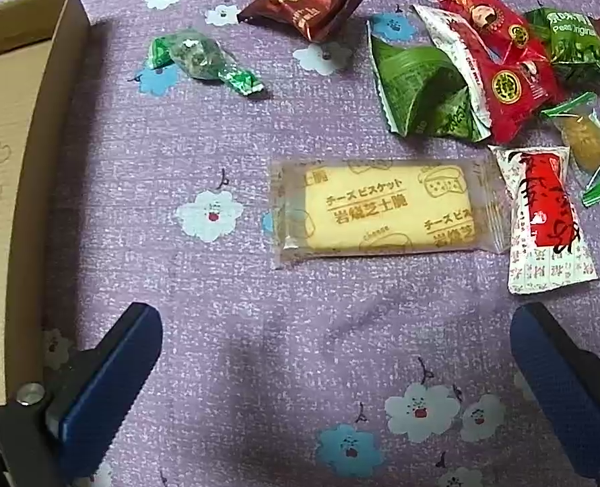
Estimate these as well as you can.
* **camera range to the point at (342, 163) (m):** 0.159
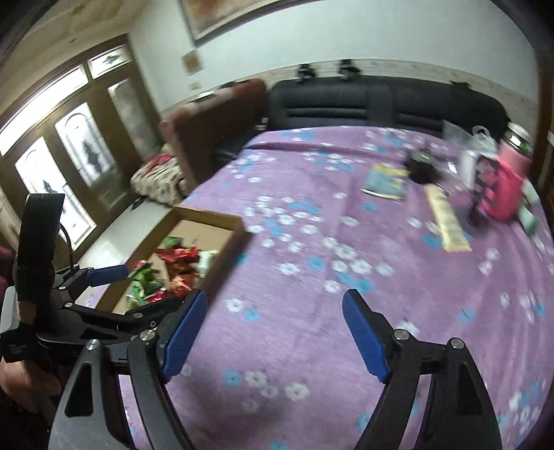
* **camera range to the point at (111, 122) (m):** 2.017
